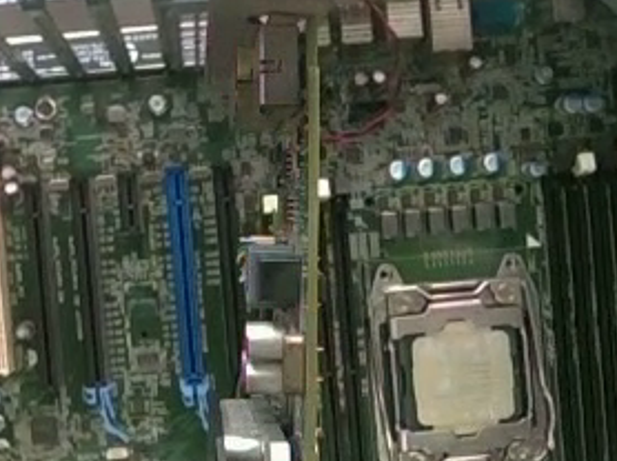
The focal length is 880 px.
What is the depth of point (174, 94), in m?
0.383
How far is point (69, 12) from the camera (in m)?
0.284
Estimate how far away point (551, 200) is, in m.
0.383
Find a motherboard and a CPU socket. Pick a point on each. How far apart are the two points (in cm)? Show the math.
Motherboard: at (109, 233), depth ≈ 38.1 cm
CPU socket: at (464, 402), depth ≈ 37.8 cm
Offset across the image ≈ 17.0 cm
Depth offset = 38.1 - 37.8 = 0.3 cm
Total distance = sqrt(offset across the image^2 + depth offset^2) = sqrt(17.0^2 + 0.3^2) = 17.0 cm
